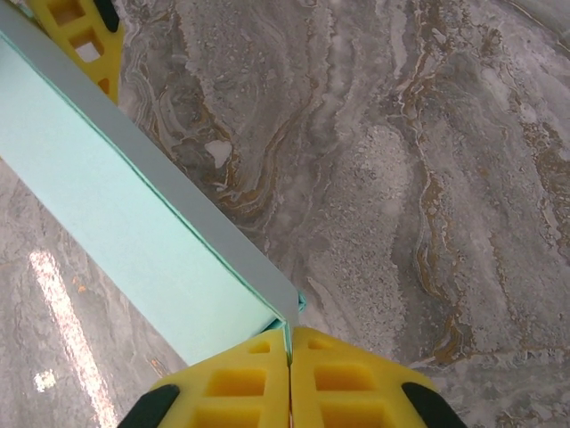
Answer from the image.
**Tell me how far into the scene the spot at pixel (402, 294) sits, measured from the camera. Answer in cm. Digits only.**
22.2

**Determine whether the spot at pixel (488, 24) is positioned farther from the camera than the spot at pixel (346, 393). Answer yes or no.**
yes

**The spot at pixel (320, 340): more than 5 centimeters from the lens or not? Answer yes or no.**
yes

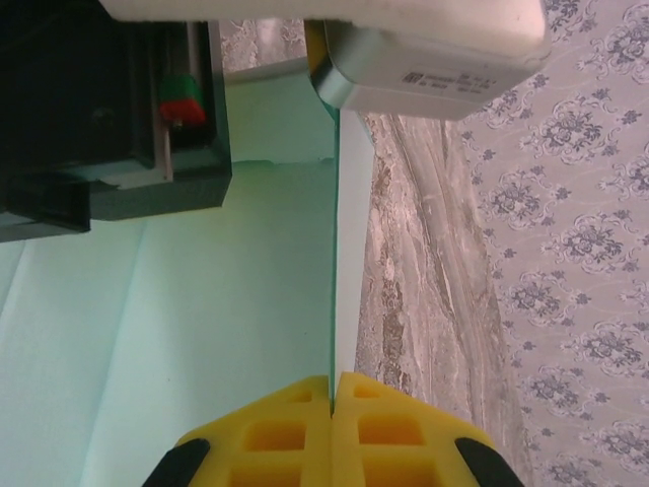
**Tell me how far into the scene the spot at pixel (574, 141) sits, measured from the camera. Answer in cm. Digits only.**
38.9

**Determine whether the spot at pixel (14, 278) is positioned farther from the camera than the spot at pixel (380, 396). Answer yes or no.**
yes

**The spot at pixel (84, 276): more than 30 centimeters from the lens or not? Answer yes or no.**
no

